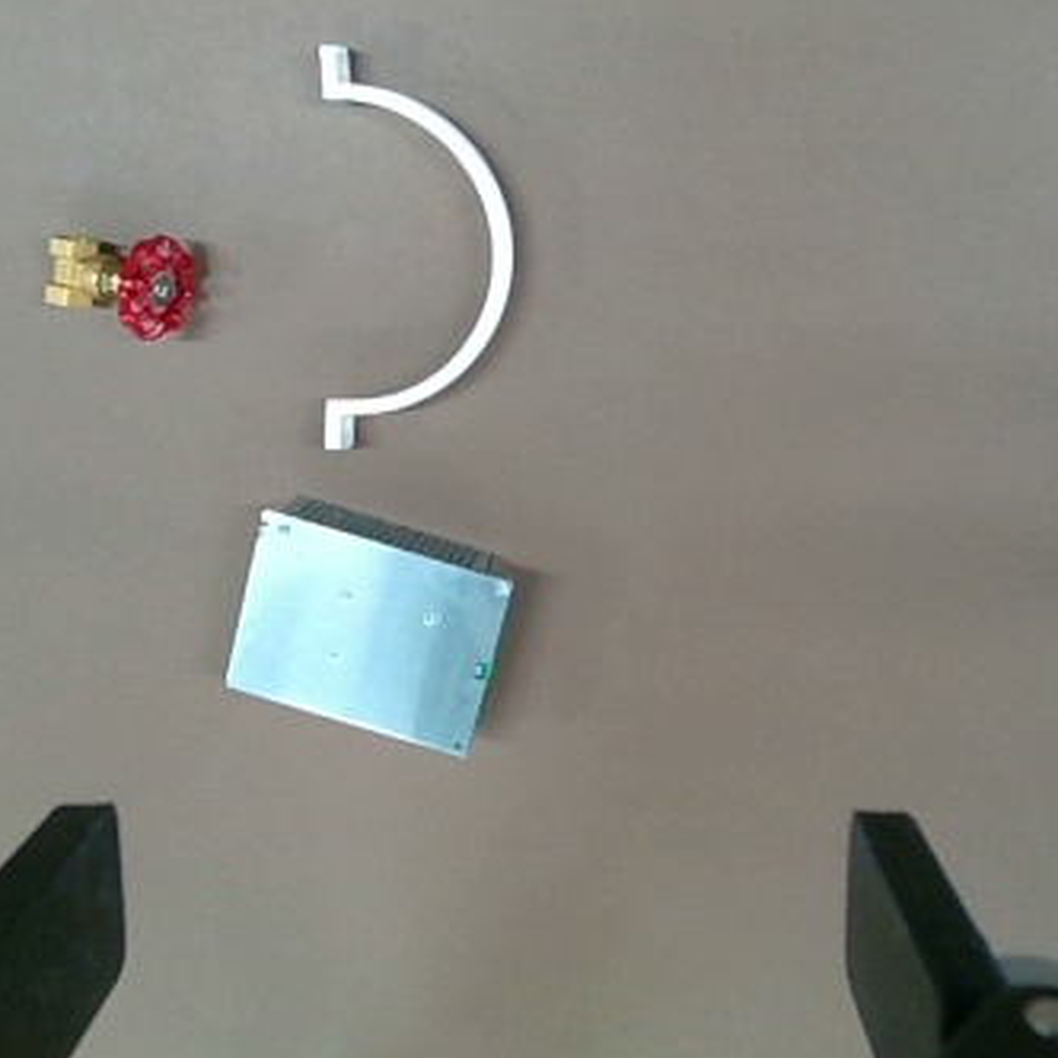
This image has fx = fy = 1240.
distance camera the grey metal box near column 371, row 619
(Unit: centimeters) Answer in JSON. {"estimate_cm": 61.9}
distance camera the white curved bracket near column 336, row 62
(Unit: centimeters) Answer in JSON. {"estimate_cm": 59.2}
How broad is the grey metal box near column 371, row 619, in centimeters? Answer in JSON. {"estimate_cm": 13.0}
